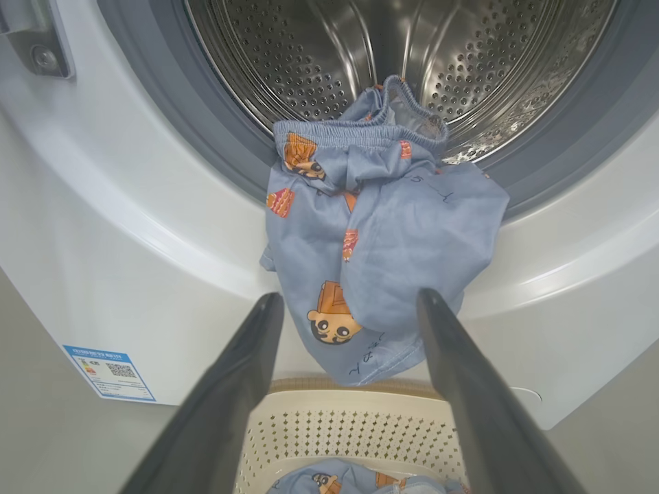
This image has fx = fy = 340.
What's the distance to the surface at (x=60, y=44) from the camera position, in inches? 7.2 in
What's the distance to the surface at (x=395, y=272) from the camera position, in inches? 8.3 in
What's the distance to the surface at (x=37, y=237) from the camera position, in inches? 10.0 in
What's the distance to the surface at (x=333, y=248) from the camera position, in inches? 9.1 in
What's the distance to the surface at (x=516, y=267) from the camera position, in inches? 10.1 in
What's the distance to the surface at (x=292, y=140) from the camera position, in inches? 9.0 in
